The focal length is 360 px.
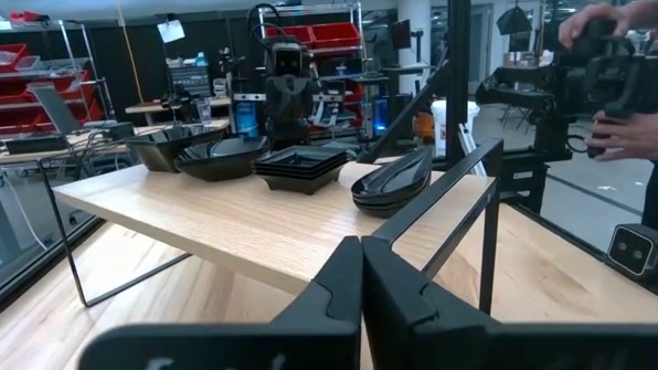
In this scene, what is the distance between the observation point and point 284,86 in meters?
0.542

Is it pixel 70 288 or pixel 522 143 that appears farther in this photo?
pixel 522 143

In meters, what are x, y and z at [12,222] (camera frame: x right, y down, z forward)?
(-2.396, 0.285, 2.674)

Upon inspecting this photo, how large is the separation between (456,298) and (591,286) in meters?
0.419

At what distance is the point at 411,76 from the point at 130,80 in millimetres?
3249

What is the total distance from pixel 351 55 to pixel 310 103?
355.3cm

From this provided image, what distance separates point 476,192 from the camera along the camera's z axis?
27.1 centimetres

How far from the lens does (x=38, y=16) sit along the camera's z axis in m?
3.875

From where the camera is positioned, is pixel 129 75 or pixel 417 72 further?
pixel 129 75

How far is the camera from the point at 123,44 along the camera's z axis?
4.177m

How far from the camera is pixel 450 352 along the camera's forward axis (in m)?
0.045

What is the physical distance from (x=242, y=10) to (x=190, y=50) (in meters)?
0.813

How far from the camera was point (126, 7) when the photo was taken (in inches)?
163.87

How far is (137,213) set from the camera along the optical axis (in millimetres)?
281

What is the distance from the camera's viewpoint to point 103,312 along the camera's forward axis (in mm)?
410

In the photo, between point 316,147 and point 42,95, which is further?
point 42,95

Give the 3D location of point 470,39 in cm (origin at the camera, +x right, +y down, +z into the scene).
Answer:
(28.0, -28.8, 70.8)
